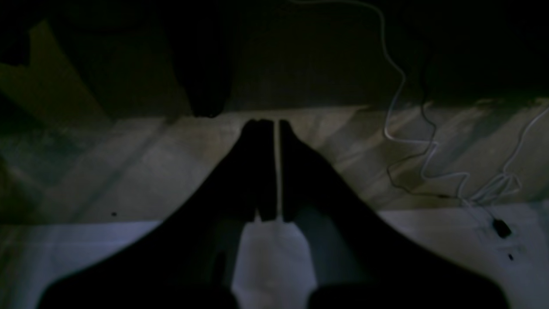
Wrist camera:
[request] Find out if the spot at pixel (81, 242) is farther than 30 in from the camera
[reply] Yes.
[request] Please identify which of the spot at pixel (540, 202) and the spot at pixel (168, 116) is nearest the camera.
[reply] spot at pixel (168, 116)
[request] Is the spot at pixel (32, 145) further back in the scene than the spot at pixel (76, 243)?
[reply] No.
[request] Is the spot at pixel (265, 81) further back in the scene than the spot at pixel (365, 157)?
[reply] No.
